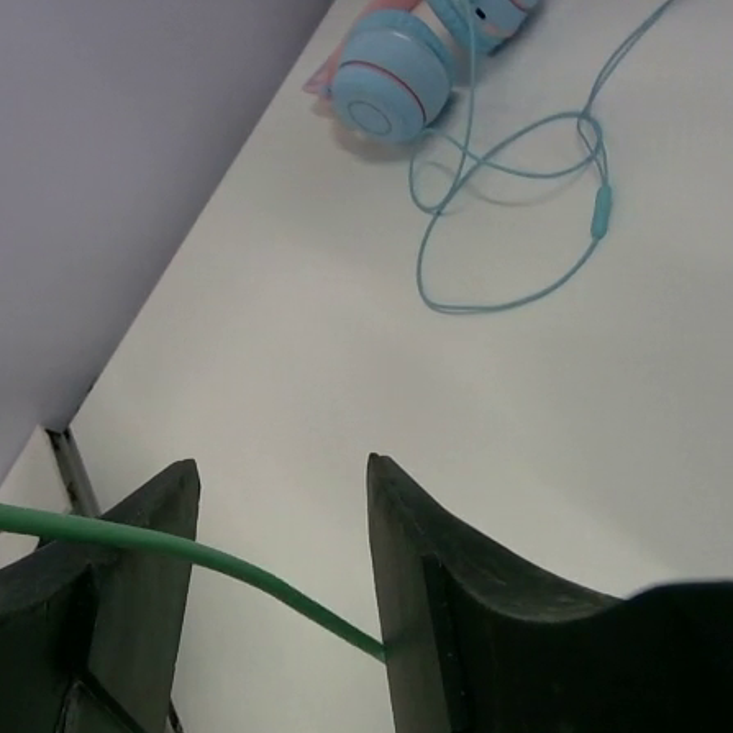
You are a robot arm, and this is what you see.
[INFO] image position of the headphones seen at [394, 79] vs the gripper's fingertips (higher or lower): higher
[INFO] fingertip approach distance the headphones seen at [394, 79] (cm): 32.3
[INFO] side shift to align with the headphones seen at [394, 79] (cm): right 6.3
